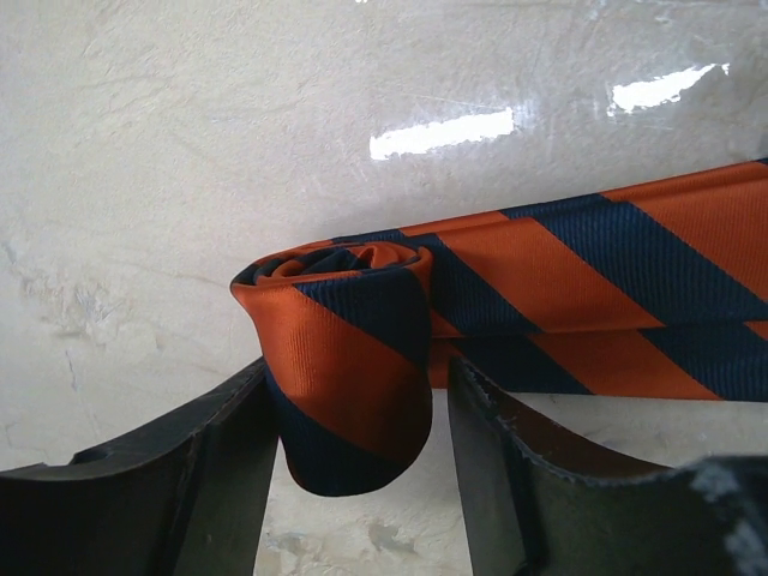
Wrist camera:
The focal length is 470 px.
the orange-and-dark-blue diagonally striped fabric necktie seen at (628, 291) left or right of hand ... Right.
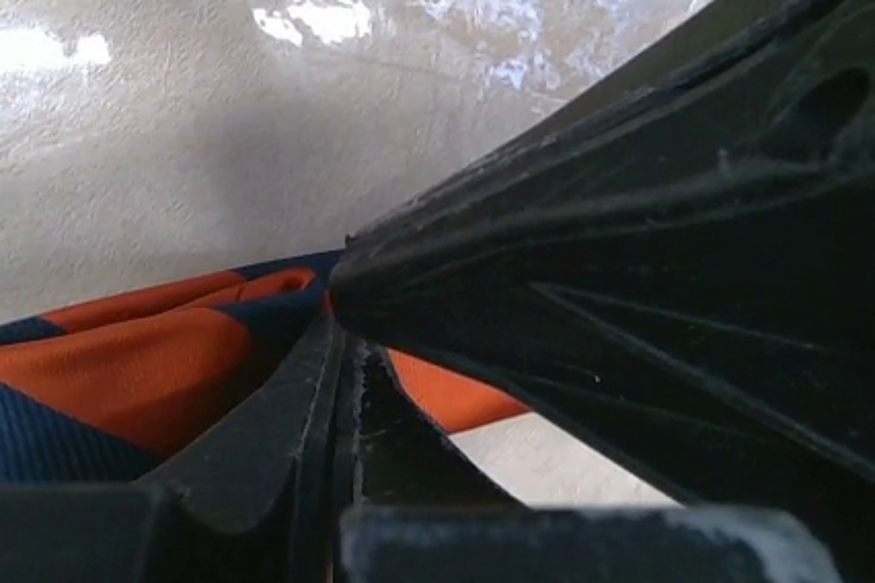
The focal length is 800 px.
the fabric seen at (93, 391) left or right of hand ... Left.
